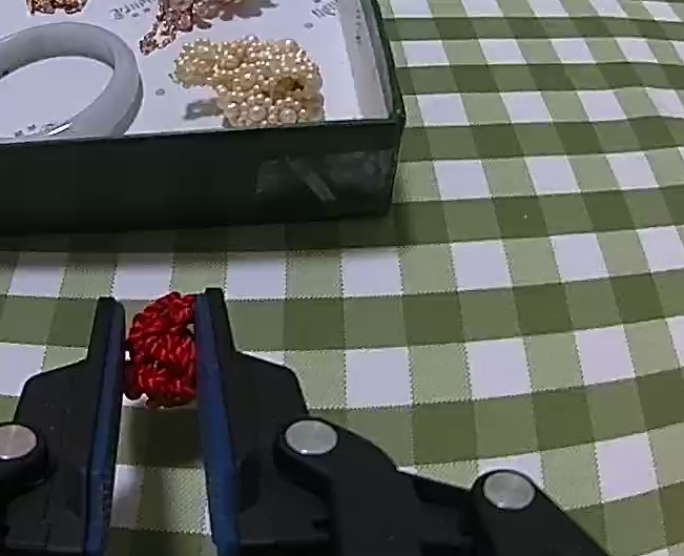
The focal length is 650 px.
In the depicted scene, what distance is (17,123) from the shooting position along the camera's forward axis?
18.5 cm

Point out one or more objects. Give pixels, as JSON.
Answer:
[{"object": "red knotted cord", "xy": [160, 352]}]

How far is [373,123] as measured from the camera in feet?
0.46

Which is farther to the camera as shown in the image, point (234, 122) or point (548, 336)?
point (234, 122)

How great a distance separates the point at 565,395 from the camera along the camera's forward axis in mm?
145

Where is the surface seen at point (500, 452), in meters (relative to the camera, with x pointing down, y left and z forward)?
(0.039, -0.037, 0.137)

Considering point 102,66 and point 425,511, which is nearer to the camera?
point 425,511

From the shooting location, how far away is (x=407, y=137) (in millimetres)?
188

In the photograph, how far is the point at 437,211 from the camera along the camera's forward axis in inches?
6.82

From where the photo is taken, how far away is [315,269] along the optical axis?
0.530 feet

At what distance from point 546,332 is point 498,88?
0.288 ft

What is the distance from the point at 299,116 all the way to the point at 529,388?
9.3cm

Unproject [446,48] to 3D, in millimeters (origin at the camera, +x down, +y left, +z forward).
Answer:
(-77, -39, 213)

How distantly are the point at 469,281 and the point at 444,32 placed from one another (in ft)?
0.34

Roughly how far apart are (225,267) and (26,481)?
0.10 metres

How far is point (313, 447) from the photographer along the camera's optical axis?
77 mm

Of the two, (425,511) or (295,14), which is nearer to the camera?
(425,511)

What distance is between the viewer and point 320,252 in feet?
0.54
